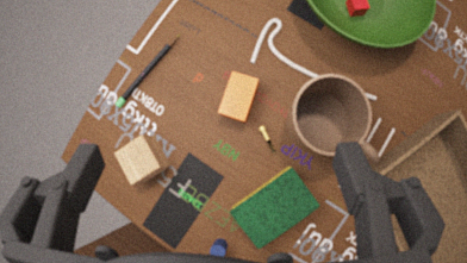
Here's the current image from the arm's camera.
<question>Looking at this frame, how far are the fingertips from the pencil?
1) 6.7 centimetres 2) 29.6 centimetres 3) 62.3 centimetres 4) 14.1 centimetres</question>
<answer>2</answer>
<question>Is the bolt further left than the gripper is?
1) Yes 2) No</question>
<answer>2</answer>
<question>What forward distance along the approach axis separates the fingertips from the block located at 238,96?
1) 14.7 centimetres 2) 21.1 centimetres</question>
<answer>2</answer>
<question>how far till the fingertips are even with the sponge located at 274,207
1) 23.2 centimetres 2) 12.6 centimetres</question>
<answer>2</answer>
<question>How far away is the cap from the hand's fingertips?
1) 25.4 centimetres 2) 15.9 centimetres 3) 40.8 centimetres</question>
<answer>1</answer>
